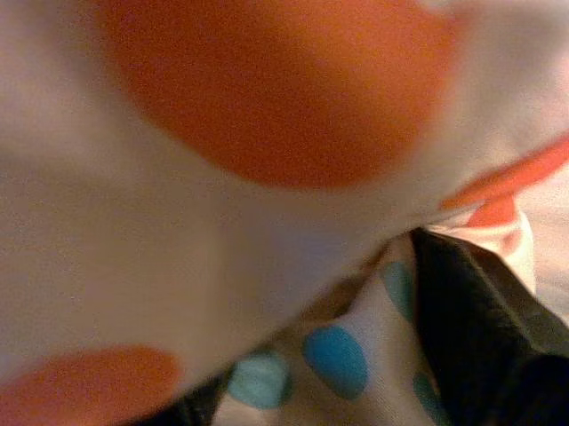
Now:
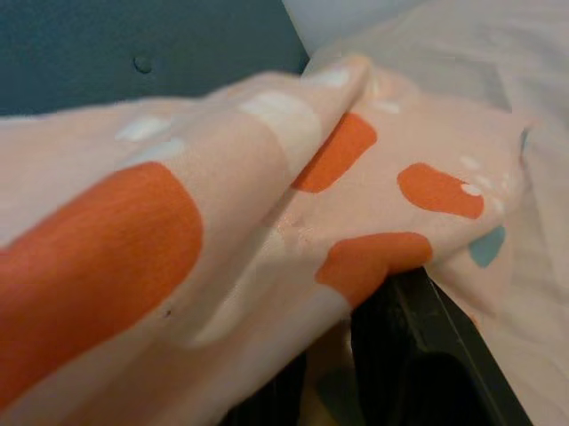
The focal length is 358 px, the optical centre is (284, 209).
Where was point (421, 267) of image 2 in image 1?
on the gripper
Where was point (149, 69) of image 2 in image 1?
out of view
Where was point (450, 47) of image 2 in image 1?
out of view
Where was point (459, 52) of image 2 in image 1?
out of view
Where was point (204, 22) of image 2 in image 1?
out of view
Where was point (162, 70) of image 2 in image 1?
out of view
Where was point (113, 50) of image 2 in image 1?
out of view
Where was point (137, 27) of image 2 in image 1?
out of view
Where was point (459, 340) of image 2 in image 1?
on the gripper
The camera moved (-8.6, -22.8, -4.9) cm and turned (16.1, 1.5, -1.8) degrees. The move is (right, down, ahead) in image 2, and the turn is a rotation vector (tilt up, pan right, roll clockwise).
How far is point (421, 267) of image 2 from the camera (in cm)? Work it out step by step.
In image 1: it moves with the camera, so can't triangulate
Depth by eye ≈ 7.0 cm
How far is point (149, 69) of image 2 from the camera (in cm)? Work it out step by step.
In image 1: out of view, so can't triangulate
Depth by eye ≈ 44.8 cm
